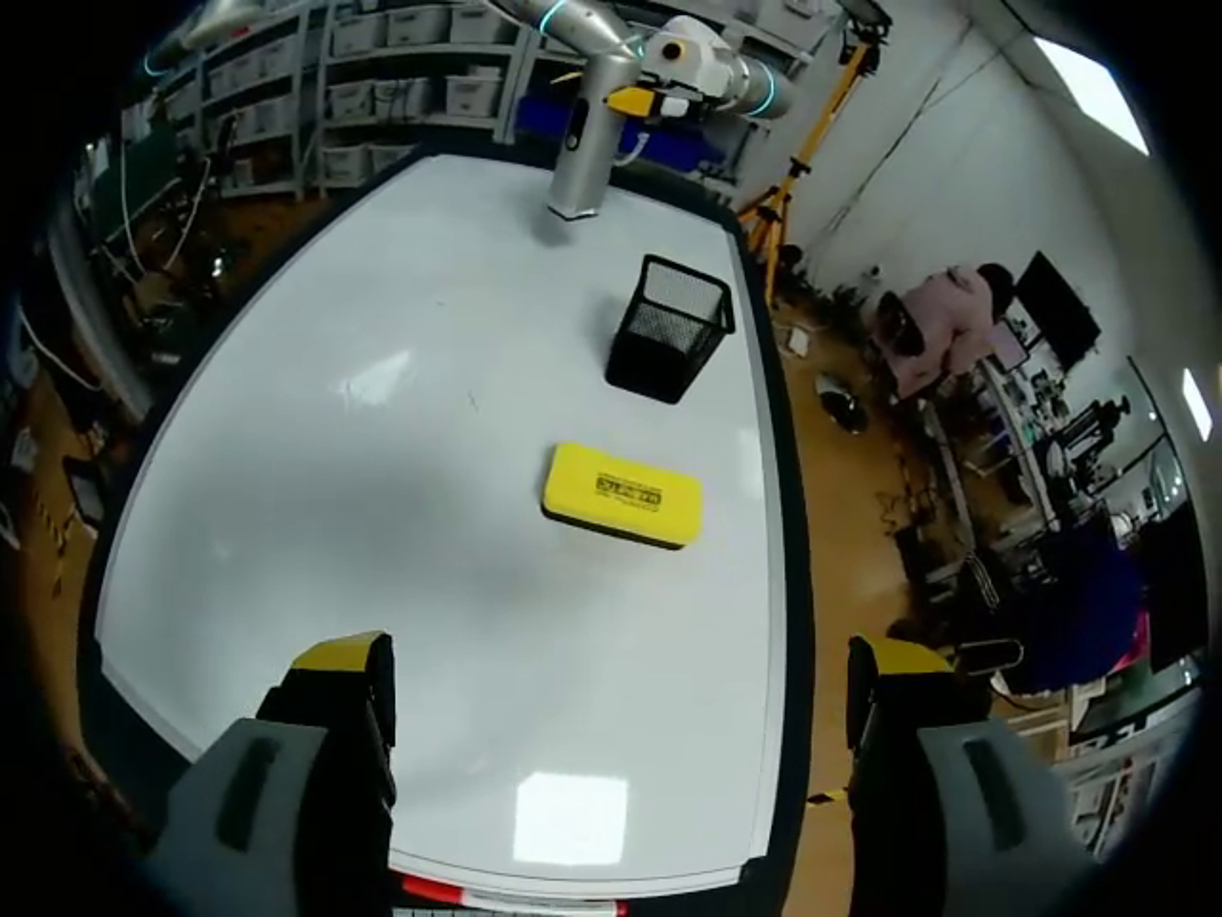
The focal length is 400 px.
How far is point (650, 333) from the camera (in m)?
0.30
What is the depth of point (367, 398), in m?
0.27
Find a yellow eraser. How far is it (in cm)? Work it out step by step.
Pixel: (600, 491)
Opposite edges: (549, 477), (698, 516)
Size in the image = √((698 − 549)² + (516 − 477)²) = 154 px
Physical size ≈ 10.7 cm
Distance = focal length × physical size ÷ size in the image = 400 × 10.7 ÷ 154 = 27.8 cm
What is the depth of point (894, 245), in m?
1.99
